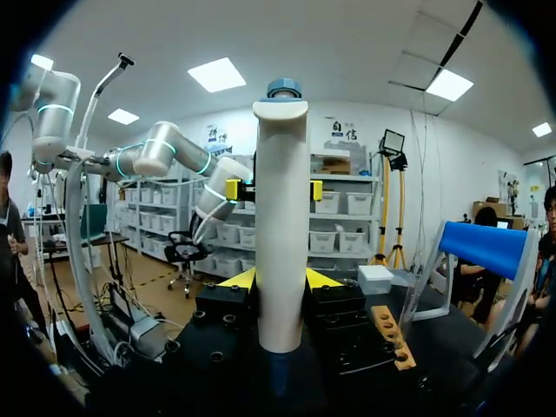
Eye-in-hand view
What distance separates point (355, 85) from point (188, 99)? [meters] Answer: 2.55 m
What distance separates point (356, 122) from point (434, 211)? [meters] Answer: 1.79 m
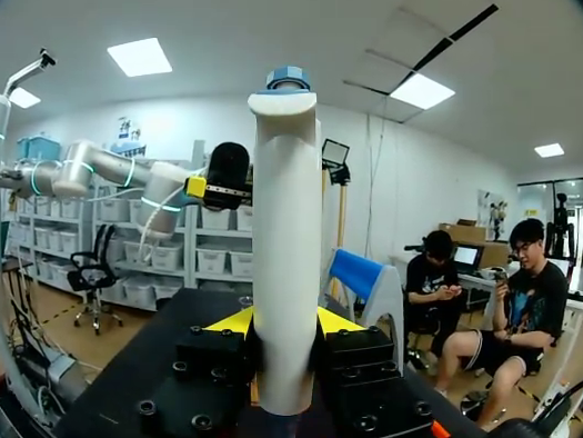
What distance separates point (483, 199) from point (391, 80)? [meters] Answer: 3.05 m
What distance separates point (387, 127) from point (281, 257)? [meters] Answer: 3.47 m
